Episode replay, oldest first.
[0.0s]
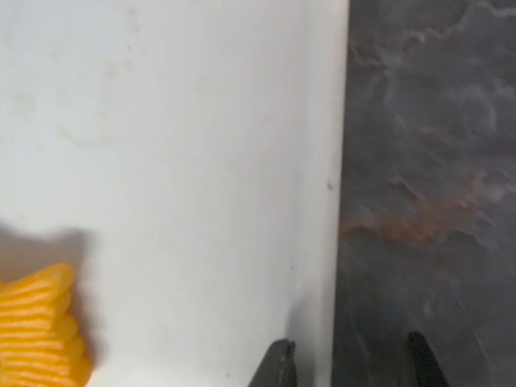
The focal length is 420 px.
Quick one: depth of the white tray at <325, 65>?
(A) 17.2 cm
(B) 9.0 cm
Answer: (B) 9.0 cm
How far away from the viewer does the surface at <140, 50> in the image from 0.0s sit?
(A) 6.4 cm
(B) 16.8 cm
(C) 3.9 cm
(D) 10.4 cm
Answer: (D) 10.4 cm
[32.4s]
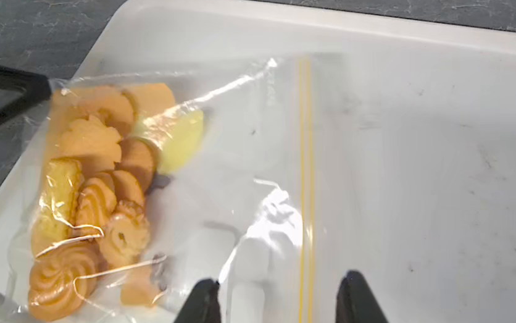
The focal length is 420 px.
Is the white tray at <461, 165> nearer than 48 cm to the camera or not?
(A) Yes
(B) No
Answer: (A) Yes
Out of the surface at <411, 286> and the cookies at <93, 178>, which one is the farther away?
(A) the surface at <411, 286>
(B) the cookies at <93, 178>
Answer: (B) the cookies at <93, 178>
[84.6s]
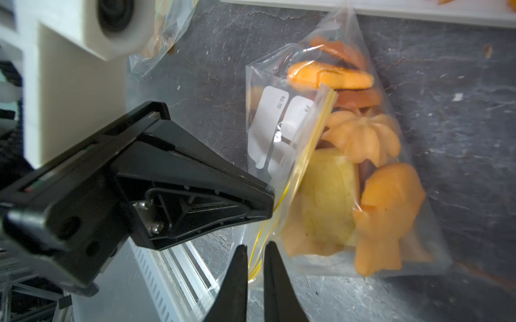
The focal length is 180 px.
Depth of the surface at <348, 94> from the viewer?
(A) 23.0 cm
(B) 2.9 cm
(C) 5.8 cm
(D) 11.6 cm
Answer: (D) 11.6 cm
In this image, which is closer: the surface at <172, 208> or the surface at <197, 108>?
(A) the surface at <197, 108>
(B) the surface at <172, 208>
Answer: (B) the surface at <172, 208>
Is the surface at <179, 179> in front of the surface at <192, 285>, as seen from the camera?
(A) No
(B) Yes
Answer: (B) Yes
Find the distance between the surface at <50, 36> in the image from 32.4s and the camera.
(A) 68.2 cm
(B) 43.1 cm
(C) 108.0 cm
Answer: (B) 43.1 cm
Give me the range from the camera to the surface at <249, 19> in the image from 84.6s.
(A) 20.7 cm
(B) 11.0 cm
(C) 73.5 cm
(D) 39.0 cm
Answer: (A) 20.7 cm
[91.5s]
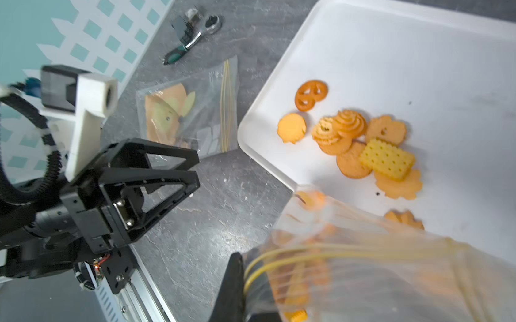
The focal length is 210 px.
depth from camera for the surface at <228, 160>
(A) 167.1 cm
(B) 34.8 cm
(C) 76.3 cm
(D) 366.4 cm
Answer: (B) 34.8 cm
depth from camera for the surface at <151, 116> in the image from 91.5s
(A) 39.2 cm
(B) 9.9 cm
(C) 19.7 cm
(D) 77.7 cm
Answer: (A) 39.2 cm
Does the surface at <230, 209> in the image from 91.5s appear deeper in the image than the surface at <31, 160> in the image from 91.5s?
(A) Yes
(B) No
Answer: (B) No
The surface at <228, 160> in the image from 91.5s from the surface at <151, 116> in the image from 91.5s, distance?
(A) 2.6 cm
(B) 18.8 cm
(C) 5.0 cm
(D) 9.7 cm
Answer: (B) 18.8 cm
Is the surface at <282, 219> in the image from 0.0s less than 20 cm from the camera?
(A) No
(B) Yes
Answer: (B) Yes
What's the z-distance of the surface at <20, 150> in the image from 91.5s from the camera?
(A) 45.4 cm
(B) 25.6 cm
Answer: (A) 45.4 cm
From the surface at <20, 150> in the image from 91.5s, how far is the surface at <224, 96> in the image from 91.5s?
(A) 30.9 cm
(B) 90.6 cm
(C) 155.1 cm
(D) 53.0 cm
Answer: (D) 53.0 cm
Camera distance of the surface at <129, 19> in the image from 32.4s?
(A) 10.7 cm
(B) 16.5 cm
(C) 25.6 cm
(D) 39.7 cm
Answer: (D) 39.7 cm
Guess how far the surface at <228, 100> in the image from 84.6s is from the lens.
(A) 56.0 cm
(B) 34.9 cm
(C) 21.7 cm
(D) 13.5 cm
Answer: (C) 21.7 cm
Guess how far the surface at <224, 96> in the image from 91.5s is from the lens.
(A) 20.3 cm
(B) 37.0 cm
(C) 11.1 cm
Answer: (B) 37.0 cm
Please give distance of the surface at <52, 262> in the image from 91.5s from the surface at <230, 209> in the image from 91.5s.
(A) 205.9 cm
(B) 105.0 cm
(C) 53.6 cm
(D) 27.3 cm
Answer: (D) 27.3 cm
